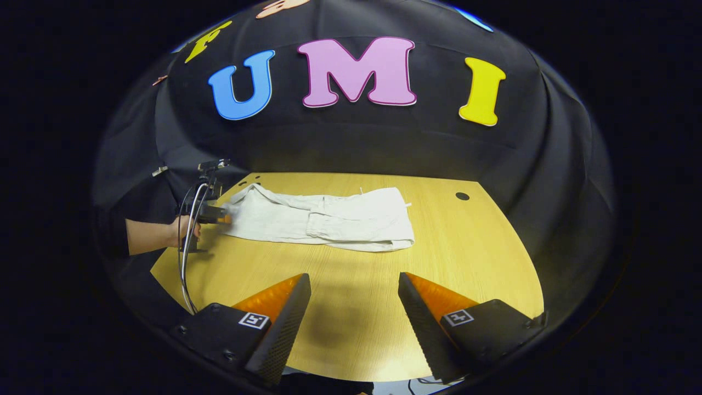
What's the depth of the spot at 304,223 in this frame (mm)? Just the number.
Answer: 487
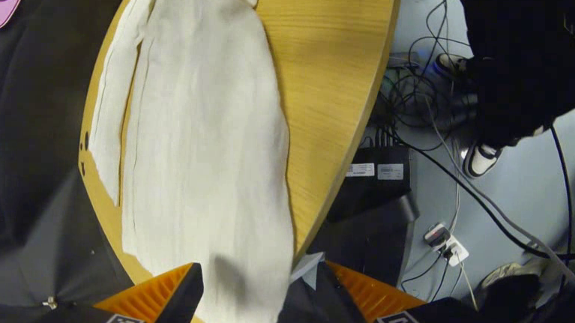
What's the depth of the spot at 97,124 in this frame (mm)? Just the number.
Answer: 372
